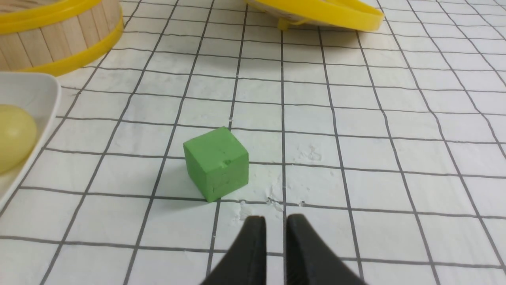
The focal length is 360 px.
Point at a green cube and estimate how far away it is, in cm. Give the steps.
Pixel: (217, 163)
Edge pixels: (203, 134), (232, 191)
Apparent size = √((232 − 203)² + (191 − 134)²) = 64 px
Actual size ≈ 4.7 cm
Distance from the camera = focal length × actual size / apparent size = 360 × 4.7 / 64 = 26.4 cm
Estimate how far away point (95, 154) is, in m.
0.29
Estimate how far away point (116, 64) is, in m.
0.39
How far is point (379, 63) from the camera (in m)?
0.41
